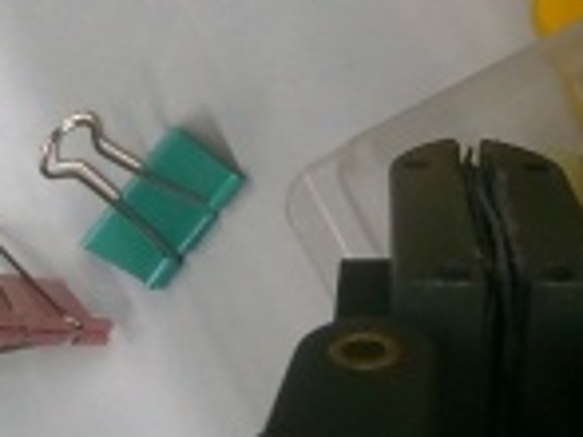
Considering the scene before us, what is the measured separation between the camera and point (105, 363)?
265 mm

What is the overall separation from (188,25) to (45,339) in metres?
0.100

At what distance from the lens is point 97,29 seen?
26.8 centimetres

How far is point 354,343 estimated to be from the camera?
77 mm

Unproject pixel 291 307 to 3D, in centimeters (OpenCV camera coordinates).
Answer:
(0.1, 2.7, 26.1)

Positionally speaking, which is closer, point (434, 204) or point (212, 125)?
point (434, 204)

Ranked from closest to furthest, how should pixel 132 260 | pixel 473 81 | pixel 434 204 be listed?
1. pixel 434 204
2. pixel 473 81
3. pixel 132 260

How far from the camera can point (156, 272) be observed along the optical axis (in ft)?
0.842

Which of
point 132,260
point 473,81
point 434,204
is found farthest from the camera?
point 132,260

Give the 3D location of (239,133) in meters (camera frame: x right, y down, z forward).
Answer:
(-0.015, -0.026, 0.264)

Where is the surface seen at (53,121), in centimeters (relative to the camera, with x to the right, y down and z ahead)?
(-7.0, -2.9, 26.8)

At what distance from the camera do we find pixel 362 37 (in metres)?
0.261

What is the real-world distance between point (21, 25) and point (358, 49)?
4.00 inches

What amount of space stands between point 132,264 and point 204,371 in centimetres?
3.9

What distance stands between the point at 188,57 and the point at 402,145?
0.124 metres

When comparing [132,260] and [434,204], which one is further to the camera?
[132,260]

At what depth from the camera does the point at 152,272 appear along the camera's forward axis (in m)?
0.257

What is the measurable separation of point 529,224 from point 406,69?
176mm

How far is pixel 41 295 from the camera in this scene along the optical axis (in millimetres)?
248

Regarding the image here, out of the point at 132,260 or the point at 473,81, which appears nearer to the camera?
the point at 473,81

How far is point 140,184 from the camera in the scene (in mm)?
244

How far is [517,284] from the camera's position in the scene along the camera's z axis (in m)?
0.081
